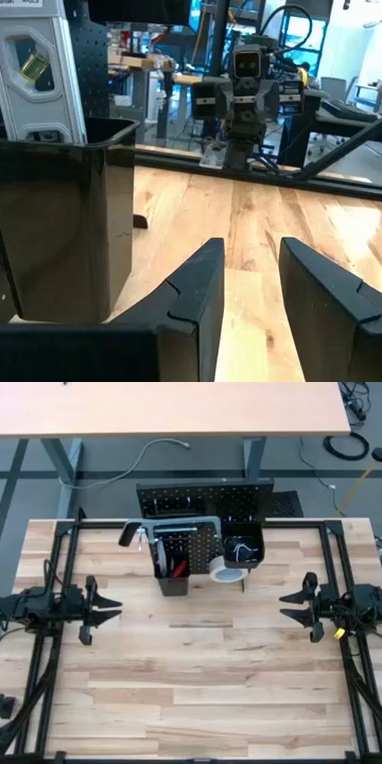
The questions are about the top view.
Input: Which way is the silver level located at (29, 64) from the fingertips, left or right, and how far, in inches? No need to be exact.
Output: Looks like 5 inches left.
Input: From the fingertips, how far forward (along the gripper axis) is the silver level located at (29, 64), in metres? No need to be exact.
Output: The silver level located at (29, 64) is 0.12 metres ahead.
